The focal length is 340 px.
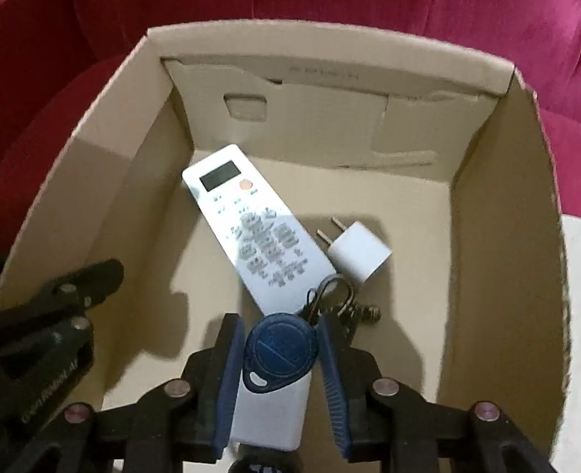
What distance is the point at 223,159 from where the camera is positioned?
0.777 ft

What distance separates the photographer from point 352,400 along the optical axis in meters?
0.074

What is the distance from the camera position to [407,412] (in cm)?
6.5

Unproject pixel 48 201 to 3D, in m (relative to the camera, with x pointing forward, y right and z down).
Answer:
(0.121, -0.106, -0.015)

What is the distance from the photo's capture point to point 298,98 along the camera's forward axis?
7.66 inches

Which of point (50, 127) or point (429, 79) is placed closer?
point (429, 79)

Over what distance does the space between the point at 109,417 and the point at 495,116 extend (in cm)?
21.5

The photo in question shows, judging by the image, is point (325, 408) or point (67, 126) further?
point (67, 126)

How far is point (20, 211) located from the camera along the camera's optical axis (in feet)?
0.818

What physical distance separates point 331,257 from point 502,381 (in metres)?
0.112

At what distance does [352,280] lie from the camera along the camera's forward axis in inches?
7.28

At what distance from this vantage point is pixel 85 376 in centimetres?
15.7

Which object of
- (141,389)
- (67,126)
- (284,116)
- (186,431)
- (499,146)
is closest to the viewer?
(186,431)

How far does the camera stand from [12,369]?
0.232 ft

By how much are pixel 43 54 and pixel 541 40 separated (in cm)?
58.6

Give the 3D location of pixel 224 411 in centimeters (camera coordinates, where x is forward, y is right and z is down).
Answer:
(7.4, -1.6, 4.3)

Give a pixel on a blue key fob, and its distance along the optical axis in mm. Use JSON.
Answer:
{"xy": [280, 350], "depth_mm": 111}

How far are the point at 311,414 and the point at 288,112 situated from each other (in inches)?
7.18
